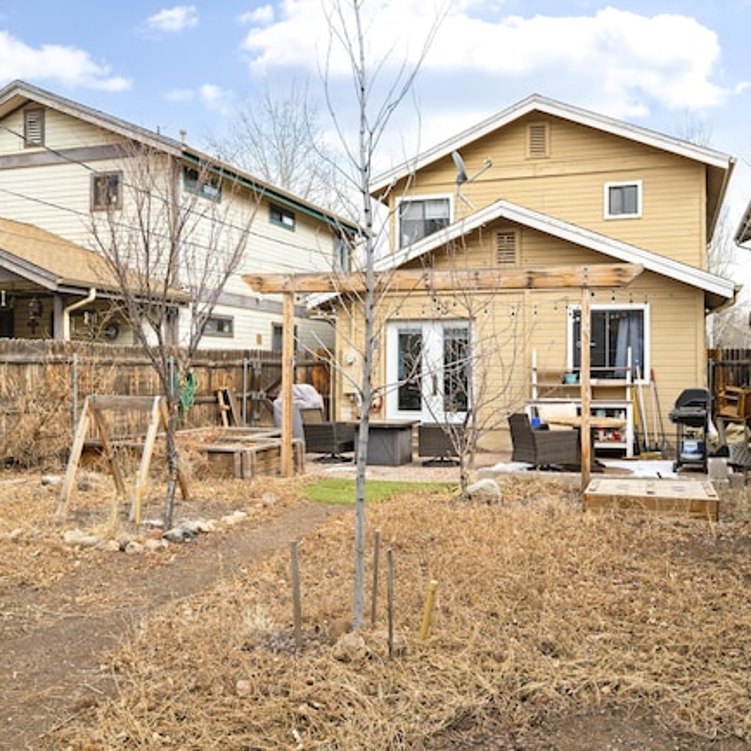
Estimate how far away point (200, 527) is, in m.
6.711
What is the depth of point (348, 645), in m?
3.617
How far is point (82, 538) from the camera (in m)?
6.133
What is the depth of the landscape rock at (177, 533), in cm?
637.9
